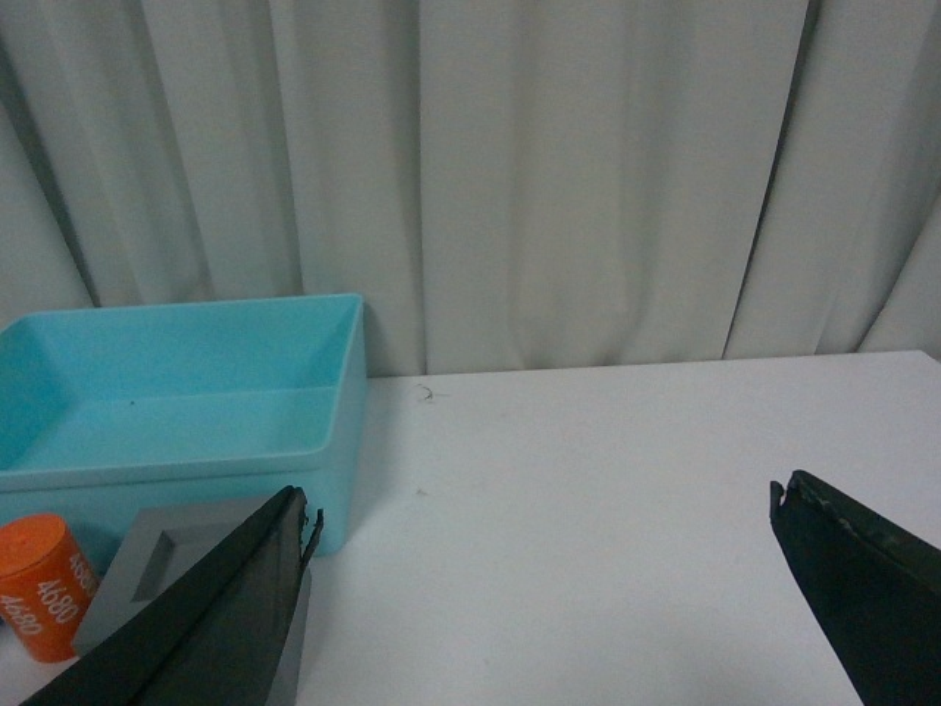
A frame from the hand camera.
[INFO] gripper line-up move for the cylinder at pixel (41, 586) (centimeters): 25.2 to the left, 20.7 down
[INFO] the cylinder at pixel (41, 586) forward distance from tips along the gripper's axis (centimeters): 14.4
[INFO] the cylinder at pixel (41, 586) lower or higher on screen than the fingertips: lower
